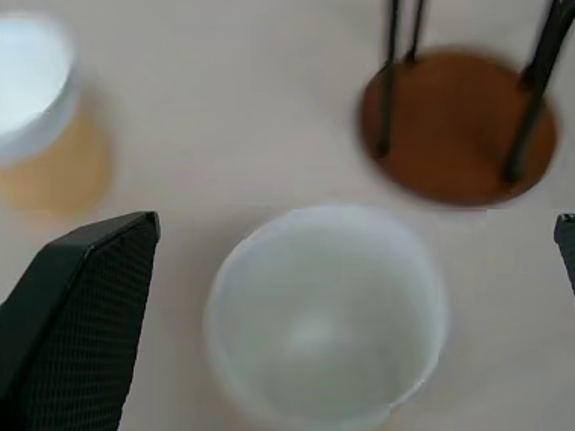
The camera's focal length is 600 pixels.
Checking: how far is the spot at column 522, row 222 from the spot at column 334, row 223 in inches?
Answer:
5.0
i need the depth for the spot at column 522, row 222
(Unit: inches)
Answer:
11.3
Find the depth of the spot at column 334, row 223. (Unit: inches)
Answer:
8.2
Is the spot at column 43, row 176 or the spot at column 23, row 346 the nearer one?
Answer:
spot at column 23, row 346
